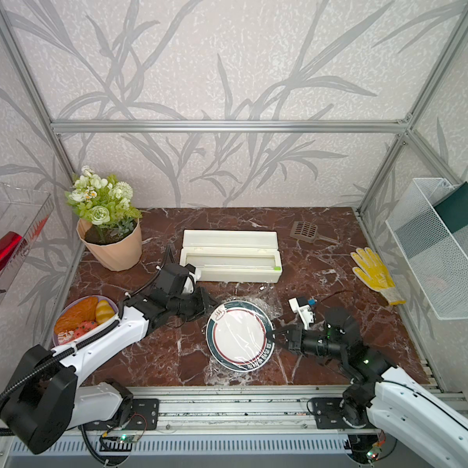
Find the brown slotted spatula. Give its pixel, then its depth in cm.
(307, 232), 112.2 cm
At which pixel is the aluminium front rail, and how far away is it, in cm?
(213, 409), 76.3 cm
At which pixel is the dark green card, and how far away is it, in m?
(461, 206), 0.742 m
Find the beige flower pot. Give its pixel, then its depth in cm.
(124, 254), 91.7 cm
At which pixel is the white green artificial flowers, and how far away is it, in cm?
(102, 204), 85.6 cm
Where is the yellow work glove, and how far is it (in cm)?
(374, 273), 102.4 cm
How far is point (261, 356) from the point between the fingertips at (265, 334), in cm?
5.7
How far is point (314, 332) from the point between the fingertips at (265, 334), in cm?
12.7
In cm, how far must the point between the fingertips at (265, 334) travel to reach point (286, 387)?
19.4
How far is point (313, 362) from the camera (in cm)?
84.1
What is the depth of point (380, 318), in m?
0.930
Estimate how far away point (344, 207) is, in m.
1.261
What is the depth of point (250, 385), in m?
0.800
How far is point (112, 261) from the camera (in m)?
0.959
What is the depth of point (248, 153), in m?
1.075
